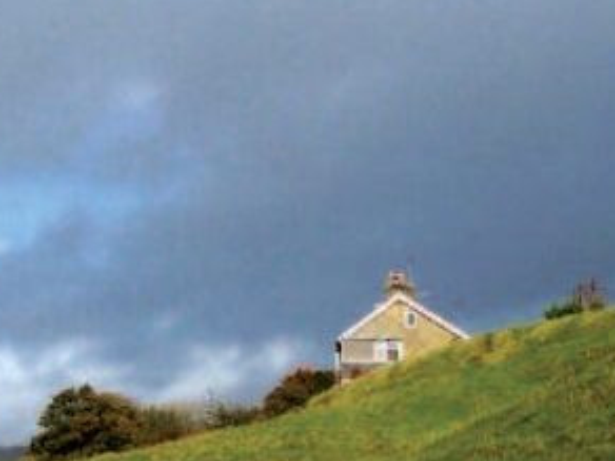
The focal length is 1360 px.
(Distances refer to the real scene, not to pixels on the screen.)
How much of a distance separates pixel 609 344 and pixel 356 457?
18534mm

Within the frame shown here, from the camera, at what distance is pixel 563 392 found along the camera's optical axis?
6424 centimetres

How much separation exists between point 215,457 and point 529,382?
17.8m

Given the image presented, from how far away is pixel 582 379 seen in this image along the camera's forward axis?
215ft

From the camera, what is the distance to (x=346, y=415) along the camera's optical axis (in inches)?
3109

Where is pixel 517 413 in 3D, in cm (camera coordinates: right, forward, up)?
(978, 6320, -855)

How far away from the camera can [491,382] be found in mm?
78254

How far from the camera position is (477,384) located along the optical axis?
7882 centimetres

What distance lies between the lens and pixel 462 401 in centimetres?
7599

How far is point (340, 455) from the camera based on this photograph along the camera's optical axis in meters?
67.3

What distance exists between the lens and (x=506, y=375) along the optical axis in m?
78.7

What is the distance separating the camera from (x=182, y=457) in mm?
73371

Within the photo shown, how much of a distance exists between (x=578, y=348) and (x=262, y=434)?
18.9 meters

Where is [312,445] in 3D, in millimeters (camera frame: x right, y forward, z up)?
(309, 71425, -11177)

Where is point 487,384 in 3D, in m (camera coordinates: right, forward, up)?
(10.37, 78.03, -8.85)

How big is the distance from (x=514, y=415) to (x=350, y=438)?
11.6 metres
